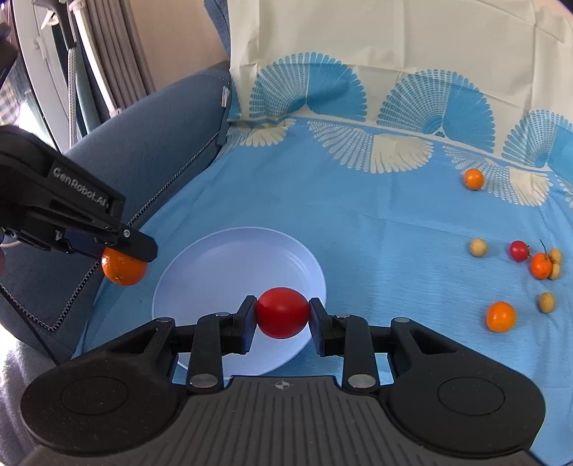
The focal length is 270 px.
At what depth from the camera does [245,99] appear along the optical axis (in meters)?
0.540

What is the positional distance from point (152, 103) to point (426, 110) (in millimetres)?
557

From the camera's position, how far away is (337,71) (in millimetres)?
466

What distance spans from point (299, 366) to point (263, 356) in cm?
3.7

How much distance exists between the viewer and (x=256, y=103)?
539mm

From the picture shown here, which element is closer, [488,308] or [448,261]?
[488,308]

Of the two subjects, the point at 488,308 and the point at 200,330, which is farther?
the point at 488,308

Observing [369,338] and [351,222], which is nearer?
[369,338]

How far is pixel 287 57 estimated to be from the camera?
47.6 centimetres

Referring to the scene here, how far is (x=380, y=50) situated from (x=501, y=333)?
1.728ft

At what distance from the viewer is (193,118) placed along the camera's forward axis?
0.475 meters

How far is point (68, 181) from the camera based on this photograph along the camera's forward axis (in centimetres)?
8.9

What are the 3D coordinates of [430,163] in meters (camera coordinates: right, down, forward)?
(0.274, -0.144, 0.436)

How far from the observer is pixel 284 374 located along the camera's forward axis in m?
0.237

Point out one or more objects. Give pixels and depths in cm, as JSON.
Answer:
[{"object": "blue patterned cloth", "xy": [376, 229], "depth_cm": 35.3}, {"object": "smooth red tomato", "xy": [282, 313], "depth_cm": 11.9}]

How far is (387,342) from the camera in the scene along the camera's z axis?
8.6cm

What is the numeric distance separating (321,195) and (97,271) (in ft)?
1.182

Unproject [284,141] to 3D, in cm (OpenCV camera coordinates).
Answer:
(0.1, -19.6, 51.0)
